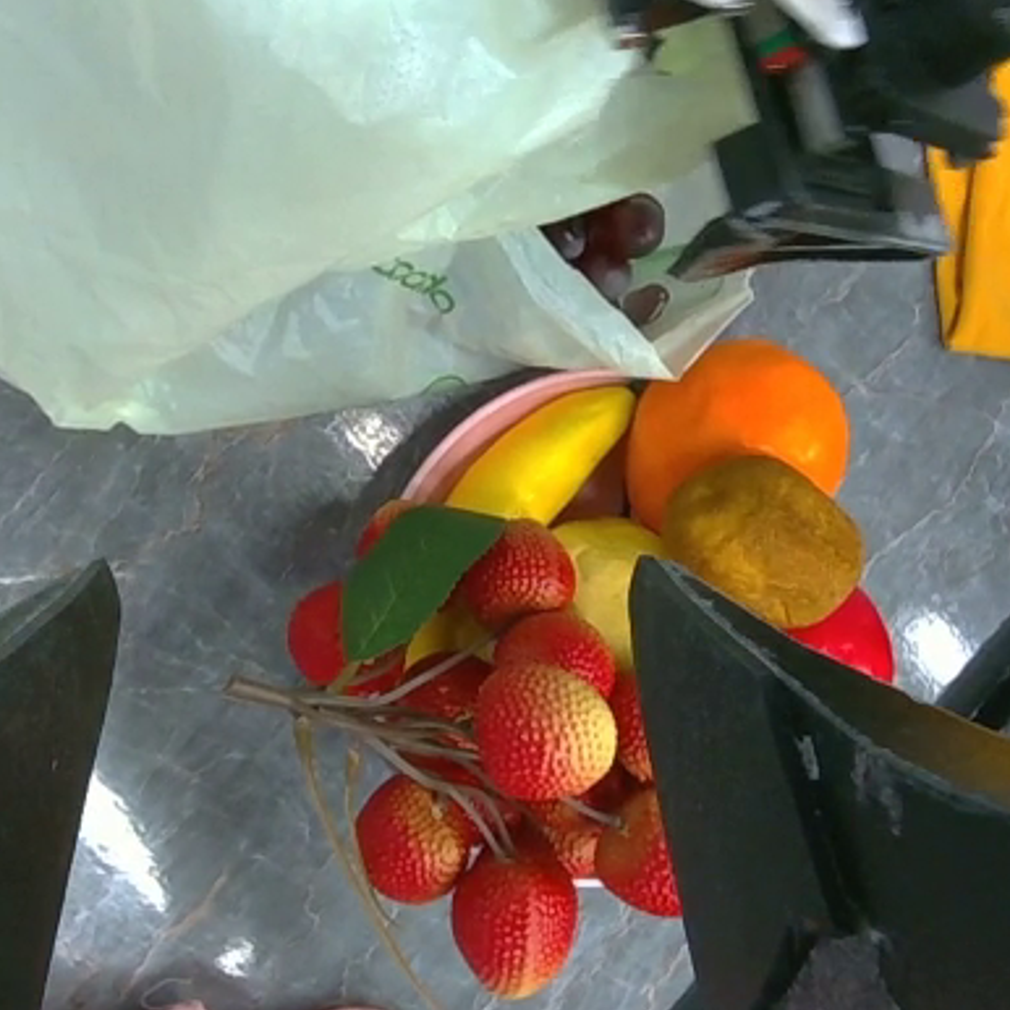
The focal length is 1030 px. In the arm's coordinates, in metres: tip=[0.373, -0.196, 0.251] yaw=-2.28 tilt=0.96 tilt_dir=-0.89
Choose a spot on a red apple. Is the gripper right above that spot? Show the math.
Red apple: at (854, 637)
Spot straight below the gripper: (217, 545)
Gap right in the picture ≈ 0.220 m
Gap up in the picture ≈ -0.034 m
Picture right, in the arm's axes = (cos(yaw), sin(yaw)) = (cos(-2.28), sin(-2.28)) = (-0.651, -0.759)
Picture up, in the arm's axes = (-sin(yaw), cos(yaw)) = (0.759, -0.651)
Move = gap right * picture right + gap up * picture up = 0.220 * (-0.651, -0.759) + (-0.034) * (0.759, -0.651) = (-0.169, -0.145) m
Target = tip + move = (0.373, -0.196) + (-0.169, -0.145) = (0.204, -0.341) m
Length of the move = sqrt((-0.169)^2 + (-0.145)^2) = 0.223 m
Lined up (within 0.02 m)? 0.223 >= 0.02, so no
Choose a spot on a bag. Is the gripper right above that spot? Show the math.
Bag: at (174, 126)
Spot straight below the gripper: (217, 545)
Gap right in the picture ≈ -0.026 m
Gap up in the picture ≈ 0.088 m
Picture right, in the arm's axes = (cos(yaw), sin(yaw)) = (cos(-2.28), sin(-2.28)) = (-0.651, -0.759)
Picture up, in the arm's axes = (-sin(yaw), cos(yaw)) = (0.759, -0.651)
Move = gap right * picture right + gap up * picture up = -0.026 * (-0.651, -0.759) + 0.088 * (0.759, -0.651) = (0.084, -0.038) m
Target = tip + move = (0.373, -0.196) + (0.084, -0.038) = (0.457, -0.234) m
Length of the move = sqrt(0.084^2 + (-0.038)^2) = 0.092 m
Lined up (within 0.02 m)? 0.092 >= 0.02, so no
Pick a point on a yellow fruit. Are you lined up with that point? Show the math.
Yellow fruit: at (529, 474)
Spot straight below the gripper: (217, 545)
Gap right in the picture ≈ 0.110 m
Gap up in the picture ≈ 0.026 m
Picture right, in the arm's axes = (cos(yaw), sin(yaw)) = (cos(-2.28), sin(-2.28)) = (-0.651, -0.759)
Picture up, in the arm's axes = (-sin(yaw), cos(yaw)) = (0.759, -0.651)
Move = gap right * picture right + gap up * picture up = 0.110 * (-0.651, -0.759) + 0.026 * (0.759, -0.651) = (-0.052, -0.100) m
Target = tip + move = (0.373, -0.196) + (-0.052, -0.100) = (0.321, -0.296) m
Length of the move = sqrt((-0.052)^2 + (-0.100)^2) = 0.113 m
Lined up (within 0.02 m)? 0.113 >= 0.02, so no
